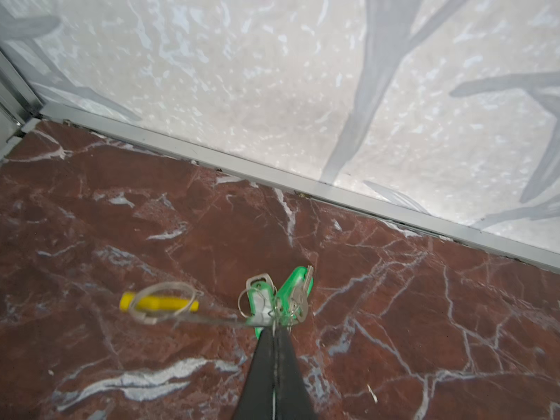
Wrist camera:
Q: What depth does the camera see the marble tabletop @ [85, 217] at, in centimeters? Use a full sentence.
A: Seen from the camera, the marble tabletop @ [85, 217] lies at a depth of 22.1 cm.
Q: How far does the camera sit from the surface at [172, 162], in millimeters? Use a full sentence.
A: The camera is separated from the surface at [172, 162] by 263 mm.
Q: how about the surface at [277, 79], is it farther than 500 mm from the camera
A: no
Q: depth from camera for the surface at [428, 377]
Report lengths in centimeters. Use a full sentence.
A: In this image, the depth of the surface at [428, 377] is roughly 21.0 cm.
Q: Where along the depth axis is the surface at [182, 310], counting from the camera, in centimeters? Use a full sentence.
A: Measured from the camera, the surface at [182, 310] is 19.5 cm away.
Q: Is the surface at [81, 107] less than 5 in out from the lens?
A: no
